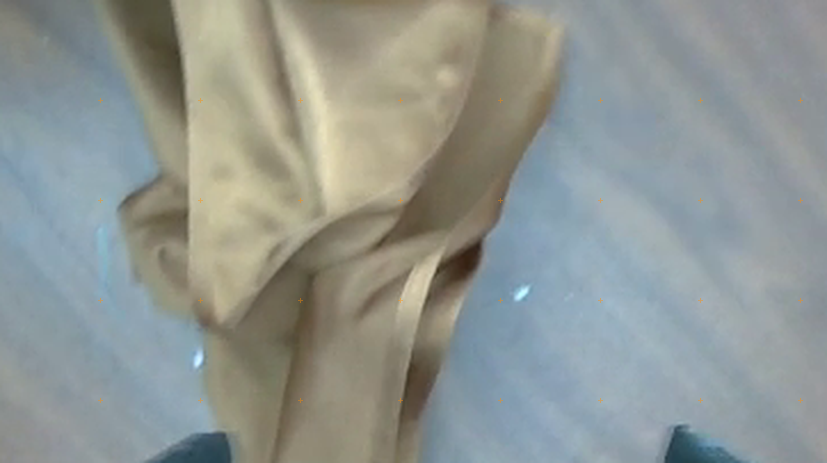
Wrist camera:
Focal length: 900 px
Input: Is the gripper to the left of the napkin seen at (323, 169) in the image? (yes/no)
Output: no
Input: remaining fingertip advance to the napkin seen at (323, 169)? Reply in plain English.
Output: The remaining forward travel before the fingers are even with the napkin seen at (323, 169) is 16.4 centimetres.
